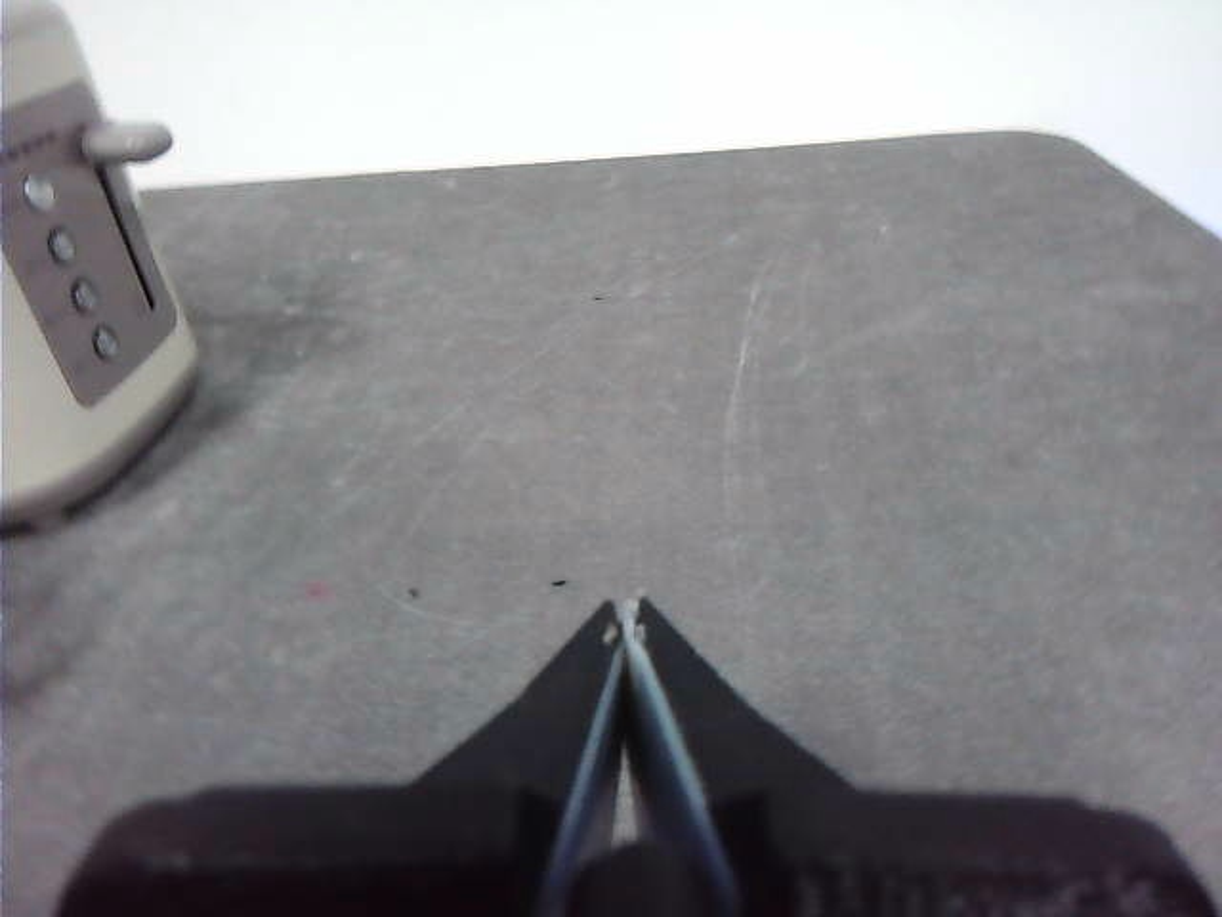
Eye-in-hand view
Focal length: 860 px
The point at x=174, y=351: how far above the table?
Its height is 3.6 centimeters.
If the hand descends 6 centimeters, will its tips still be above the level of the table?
Yep
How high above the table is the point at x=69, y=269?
It's 9.4 centimeters up.
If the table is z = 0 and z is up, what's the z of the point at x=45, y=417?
Its height is 5.0 centimeters.
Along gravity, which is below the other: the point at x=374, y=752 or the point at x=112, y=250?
It's the point at x=374, y=752.
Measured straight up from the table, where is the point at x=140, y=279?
Its height is 7.2 centimeters.
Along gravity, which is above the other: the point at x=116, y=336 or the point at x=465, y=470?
It's the point at x=116, y=336.
